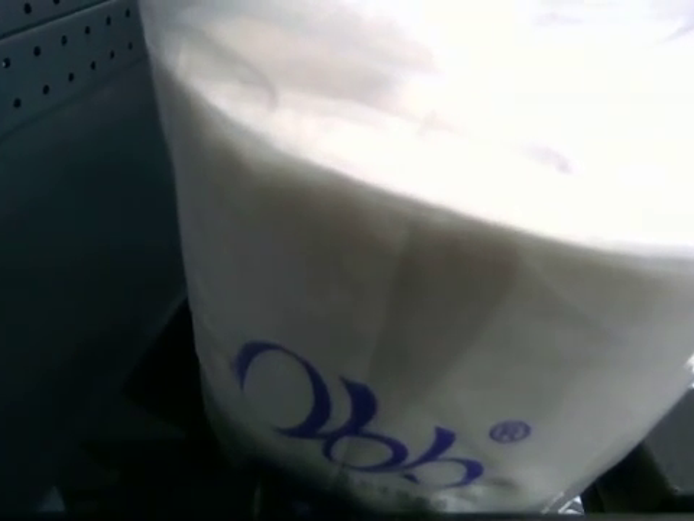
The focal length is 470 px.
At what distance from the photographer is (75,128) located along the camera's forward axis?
296 mm

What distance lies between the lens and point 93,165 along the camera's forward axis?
27.1cm

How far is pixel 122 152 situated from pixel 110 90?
80 millimetres

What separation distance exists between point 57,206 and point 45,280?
49 mm

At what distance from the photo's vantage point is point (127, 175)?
271 mm

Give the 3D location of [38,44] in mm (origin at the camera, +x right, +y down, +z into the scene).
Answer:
(-192, -135, 295)

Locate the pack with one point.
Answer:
(469, 291)

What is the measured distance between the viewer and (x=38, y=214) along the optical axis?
23.8 centimetres

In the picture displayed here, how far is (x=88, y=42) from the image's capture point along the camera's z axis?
33.5 centimetres

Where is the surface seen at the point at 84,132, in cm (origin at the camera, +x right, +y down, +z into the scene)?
(-16.3, -7.9, 29.3)

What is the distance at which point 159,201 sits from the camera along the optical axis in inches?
10.28

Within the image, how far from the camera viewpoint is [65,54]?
31.7 centimetres

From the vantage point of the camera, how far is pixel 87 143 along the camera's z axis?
285mm
